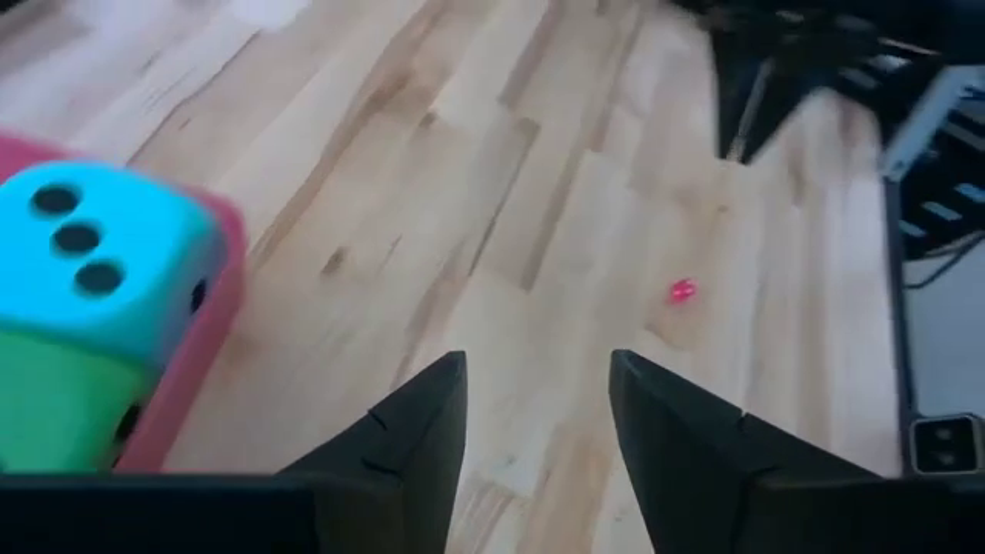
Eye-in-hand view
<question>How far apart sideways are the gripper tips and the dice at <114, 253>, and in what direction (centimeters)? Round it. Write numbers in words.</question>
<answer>left seventeen centimetres</answer>
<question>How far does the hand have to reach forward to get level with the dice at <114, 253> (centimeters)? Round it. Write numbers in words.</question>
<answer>ten centimetres</answer>
